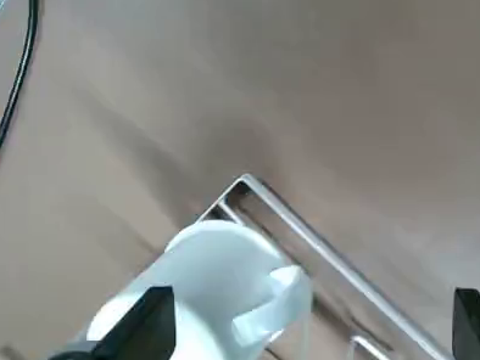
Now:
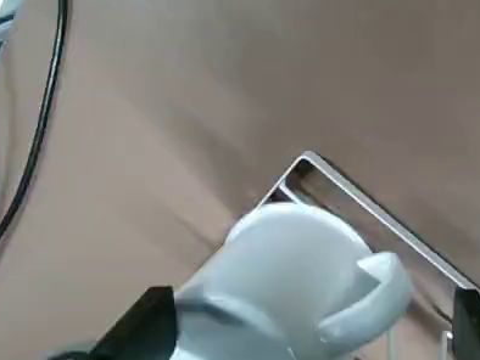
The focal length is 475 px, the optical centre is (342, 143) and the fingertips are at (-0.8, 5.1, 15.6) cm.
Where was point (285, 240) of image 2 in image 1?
[216, 250]
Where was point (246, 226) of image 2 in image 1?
[184, 237]
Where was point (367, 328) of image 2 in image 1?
[270, 326]
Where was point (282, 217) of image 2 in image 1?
[214, 230]
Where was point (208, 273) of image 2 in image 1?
[148, 278]
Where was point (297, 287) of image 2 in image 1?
[223, 290]
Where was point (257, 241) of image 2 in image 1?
[193, 250]
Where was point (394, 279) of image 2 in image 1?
[295, 285]
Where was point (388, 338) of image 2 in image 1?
[303, 338]
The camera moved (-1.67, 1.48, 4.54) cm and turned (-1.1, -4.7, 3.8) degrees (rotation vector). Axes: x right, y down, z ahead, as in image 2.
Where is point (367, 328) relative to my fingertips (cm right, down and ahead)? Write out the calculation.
In image 1: (270, 326)
Lens distortion: small
Corrected for the turn = (270, 326) rotated by (1.1, 4.7, -3.8) degrees = (322, 317)
Disparity in x = 322 - 367 = -45 px
Pixels from centre = 322 - 342 = -20 px
Depth = (focal length × move right - pixels from centre × move ahead) / disparity = (475 × (-1.67) - (-20) × 4.54) / (-45) = (-793.25 - (-90.8)) / (-45) = -702.45 / (-45) = 15.6 cm
Right of the camera = (x - centre x) × depth / focal length = (367 - 342) × 15.6 / 475 = 0.8 cm
Down from the camera = (y - centre y) × depth / focal length = (328 - 143) × 15.6 / 475 = 6.1 cm
From the fingertips = (right, down, depth) - fingertips = (0.8, 6.1, 15.6) - (-0.8, 5.1, 15.6) = (1.6, 1.0, 0.0) cm
Between the fingers? maybe
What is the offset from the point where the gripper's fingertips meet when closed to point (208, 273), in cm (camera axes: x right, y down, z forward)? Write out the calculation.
In image 1: (148, 278)
Lens distortion: small
Corrected for the turn = (148, 278) rotated by (1.1, 4.7, -3.8) degrees = (202, 275)
Disparity in x = 202 - 208 = -6 px, too small to triangulate
Depth ≈ 15.9 cm
Right of the camera = (x - centre x) × depth / focal length = (208 - 342) × 15.9 / 475 = -4.5 cm
Down from the camera = (y - centre y) × depth / focal length = (273 - 143) × 15.9 / 475 = 4.4 cm
From the fingertips = (right, down, depth) - fingertips = (-4.5, 4.4, 15.9) - (-0.8, 5.1, 15.6) = (-3.7, -0.7, 0.3) cm
Between the fingers? maybe
